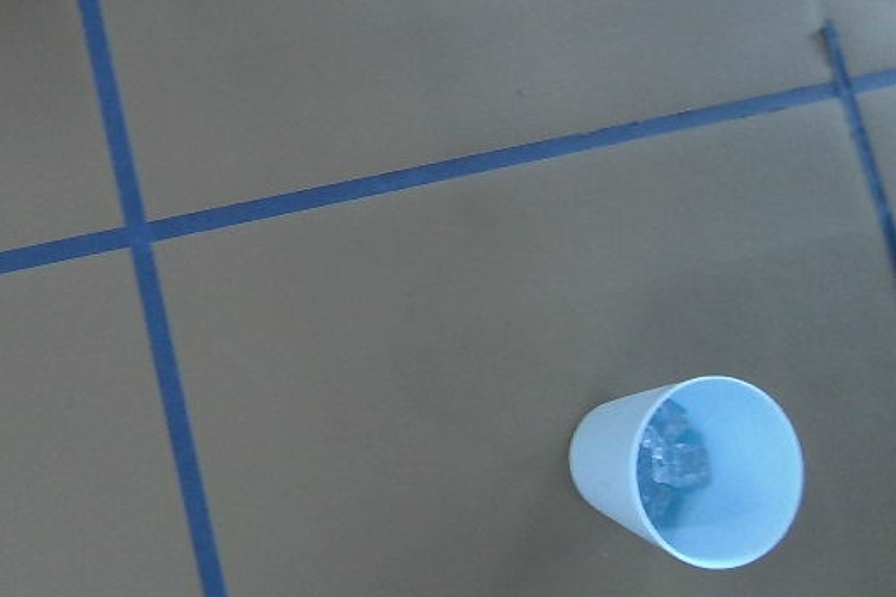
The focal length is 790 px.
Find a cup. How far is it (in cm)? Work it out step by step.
Pixel: (729, 521)
Opposite edges: (647, 538), (739, 381)
Size in the image = sqrt((739 - 647)^2 + (538 - 381)^2) = 182 px
Real size: about 7.7 cm
Distance from the camera = focal length * real size / size in the image = 790 * 7.7 / 182 = 33.4 cm
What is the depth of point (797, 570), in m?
0.413
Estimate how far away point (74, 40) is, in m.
0.380
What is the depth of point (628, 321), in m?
0.414
